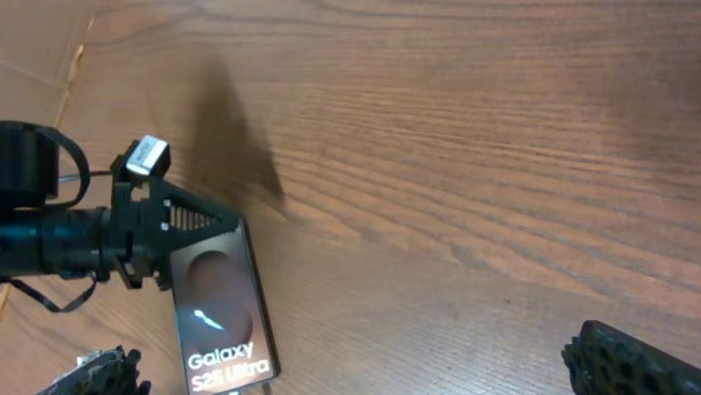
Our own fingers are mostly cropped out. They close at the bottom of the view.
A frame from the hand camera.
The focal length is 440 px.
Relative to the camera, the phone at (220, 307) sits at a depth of 16 inches.
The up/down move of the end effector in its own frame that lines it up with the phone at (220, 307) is 7 inches down.
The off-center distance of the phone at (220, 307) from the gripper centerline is 4 inches left.
